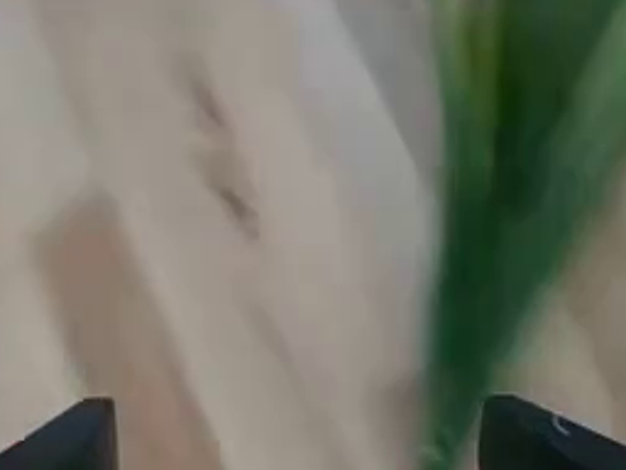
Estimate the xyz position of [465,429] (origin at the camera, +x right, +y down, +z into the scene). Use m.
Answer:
(0.035, 0.045, 0.185)

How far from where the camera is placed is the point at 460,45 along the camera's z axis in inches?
7.78

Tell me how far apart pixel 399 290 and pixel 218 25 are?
0.099 meters

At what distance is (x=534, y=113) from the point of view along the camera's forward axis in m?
0.184

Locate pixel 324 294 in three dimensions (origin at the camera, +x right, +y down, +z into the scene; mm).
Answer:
(2, 16, 212)

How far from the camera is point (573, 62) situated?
18.3cm

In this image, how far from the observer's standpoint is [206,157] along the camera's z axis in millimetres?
237

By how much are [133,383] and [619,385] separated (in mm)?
137

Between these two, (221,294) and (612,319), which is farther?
(221,294)

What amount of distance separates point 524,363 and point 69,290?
0.485 ft

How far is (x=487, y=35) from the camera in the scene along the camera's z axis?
19.3 centimetres

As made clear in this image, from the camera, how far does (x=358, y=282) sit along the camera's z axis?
20.8cm

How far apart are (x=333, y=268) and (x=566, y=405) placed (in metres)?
0.067

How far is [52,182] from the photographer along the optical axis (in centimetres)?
26.7

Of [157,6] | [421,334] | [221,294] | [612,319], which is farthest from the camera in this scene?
[157,6]

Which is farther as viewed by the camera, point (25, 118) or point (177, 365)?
point (25, 118)

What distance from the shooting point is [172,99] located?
9.69 inches

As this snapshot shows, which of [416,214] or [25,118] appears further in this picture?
[25,118]

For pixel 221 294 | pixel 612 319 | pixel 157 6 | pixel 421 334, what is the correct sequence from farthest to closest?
pixel 157 6, pixel 221 294, pixel 421 334, pixel 612 319

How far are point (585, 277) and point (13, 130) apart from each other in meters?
0.200

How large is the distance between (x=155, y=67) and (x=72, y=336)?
9.1cm

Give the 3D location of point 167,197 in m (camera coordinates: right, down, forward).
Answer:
(-0.045, -0.011, 0.242)

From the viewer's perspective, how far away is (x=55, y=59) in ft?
0.897
